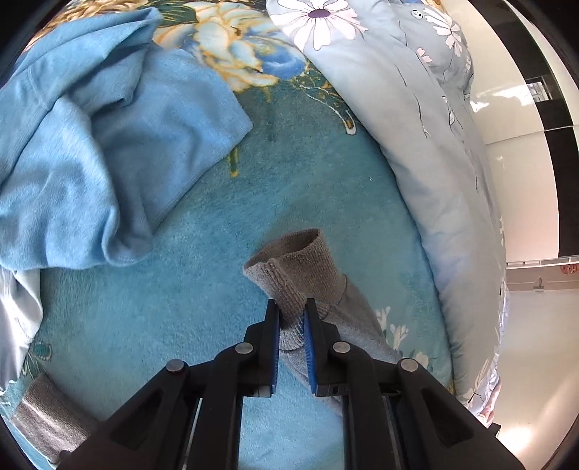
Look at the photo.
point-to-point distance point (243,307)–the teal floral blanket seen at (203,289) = 0.031 m
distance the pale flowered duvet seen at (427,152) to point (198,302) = 0.270 m
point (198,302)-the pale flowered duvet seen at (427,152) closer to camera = Point (198,302)
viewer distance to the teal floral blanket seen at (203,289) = 0.135 m
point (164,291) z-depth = 0.121 m
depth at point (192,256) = 0.133 m
